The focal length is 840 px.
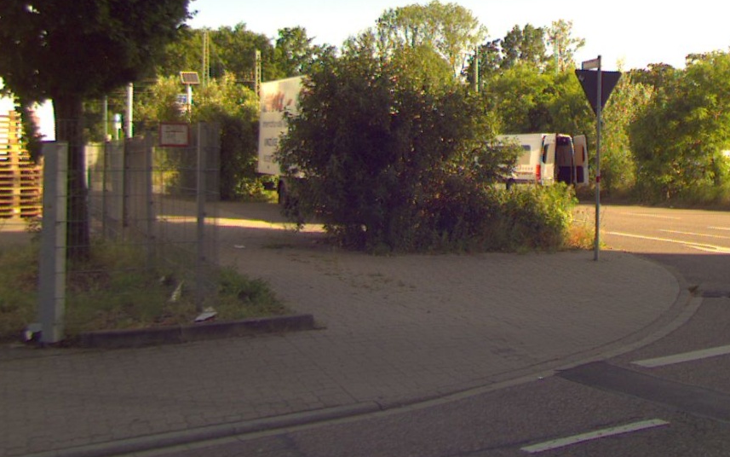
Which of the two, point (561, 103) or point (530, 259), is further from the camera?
point (561, 103)

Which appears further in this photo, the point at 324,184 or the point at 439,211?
the point at 439,211

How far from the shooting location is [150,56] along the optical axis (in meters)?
10.9

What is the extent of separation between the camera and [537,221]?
15.1m

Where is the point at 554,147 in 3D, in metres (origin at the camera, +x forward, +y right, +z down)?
(34.57, 8.02, -3.27)

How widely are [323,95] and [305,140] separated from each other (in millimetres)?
793

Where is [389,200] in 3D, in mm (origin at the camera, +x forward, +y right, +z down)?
(14155, 438, -456)

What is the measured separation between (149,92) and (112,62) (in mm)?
17747

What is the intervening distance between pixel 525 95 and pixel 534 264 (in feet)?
86.6

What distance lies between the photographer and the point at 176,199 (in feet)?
29.2

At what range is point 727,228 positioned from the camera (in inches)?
686

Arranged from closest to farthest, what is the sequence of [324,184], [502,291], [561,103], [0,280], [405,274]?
[0,280]
[502,291]
[405,274]
[324,184]
[561,103]

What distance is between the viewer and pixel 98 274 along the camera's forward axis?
9.74m

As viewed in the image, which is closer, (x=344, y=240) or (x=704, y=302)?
(x=704, y=302)

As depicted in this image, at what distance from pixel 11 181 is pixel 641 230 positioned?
48.7 ft

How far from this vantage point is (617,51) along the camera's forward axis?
116ft

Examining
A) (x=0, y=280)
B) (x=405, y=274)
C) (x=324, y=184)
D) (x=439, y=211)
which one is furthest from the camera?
(x=439, y=211)

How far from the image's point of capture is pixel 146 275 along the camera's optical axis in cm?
962

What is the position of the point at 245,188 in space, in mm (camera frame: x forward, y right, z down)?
(28369, -3826, -1280)

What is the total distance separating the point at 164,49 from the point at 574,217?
8160 millimetres

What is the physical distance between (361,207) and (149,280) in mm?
5695

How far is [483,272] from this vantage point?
11.3m

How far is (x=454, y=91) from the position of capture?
49.6 feet
